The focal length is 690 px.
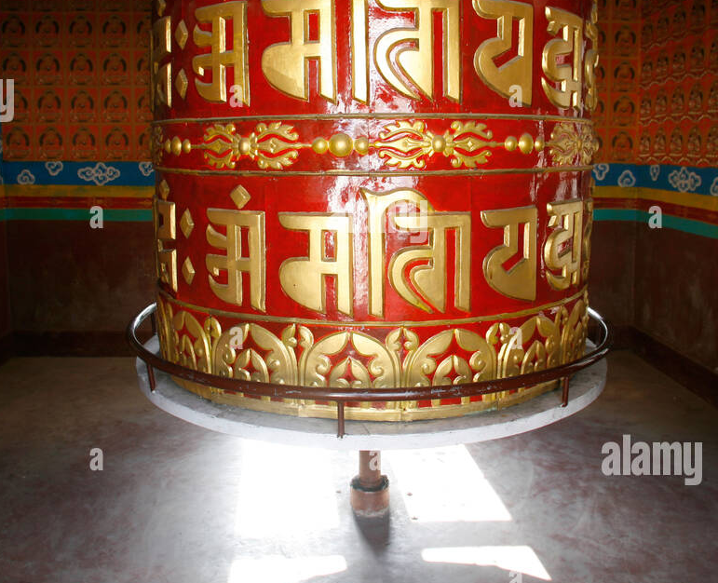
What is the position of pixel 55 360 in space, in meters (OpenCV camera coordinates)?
(-2.78, 0.63, 6.44)

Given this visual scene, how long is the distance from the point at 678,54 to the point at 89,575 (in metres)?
5.44

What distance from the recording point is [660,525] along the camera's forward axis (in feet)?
11.6

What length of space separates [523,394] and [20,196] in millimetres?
5581

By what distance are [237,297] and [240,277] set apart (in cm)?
7

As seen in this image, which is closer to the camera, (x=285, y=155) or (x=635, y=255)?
(x=285, y=155)

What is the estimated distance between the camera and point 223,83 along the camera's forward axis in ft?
6.99

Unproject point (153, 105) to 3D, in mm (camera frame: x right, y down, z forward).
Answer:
(-741, -672, 2478)

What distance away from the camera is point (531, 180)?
221 cm

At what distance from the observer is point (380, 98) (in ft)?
6.65

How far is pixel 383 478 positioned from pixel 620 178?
403 centimetres

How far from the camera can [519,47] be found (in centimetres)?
210

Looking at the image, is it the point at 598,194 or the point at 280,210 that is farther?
the point at 598,194

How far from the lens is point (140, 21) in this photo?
6099 millimetres

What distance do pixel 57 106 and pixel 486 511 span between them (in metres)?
5.09

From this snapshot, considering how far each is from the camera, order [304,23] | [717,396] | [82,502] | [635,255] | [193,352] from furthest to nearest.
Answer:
1. [635,255]
2. [717,396]
3. [82,502]
4. [193,352]
5. [304,23]

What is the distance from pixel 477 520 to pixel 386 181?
2245mm

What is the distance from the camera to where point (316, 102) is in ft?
6.72

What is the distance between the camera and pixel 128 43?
20.1 feet

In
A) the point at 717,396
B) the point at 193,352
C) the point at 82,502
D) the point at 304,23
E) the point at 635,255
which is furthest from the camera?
the point at 635,255

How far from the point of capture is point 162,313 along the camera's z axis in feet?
8.58

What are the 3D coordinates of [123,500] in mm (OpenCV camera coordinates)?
(-1295, 1147, 3883)

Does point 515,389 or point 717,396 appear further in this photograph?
point 717,396
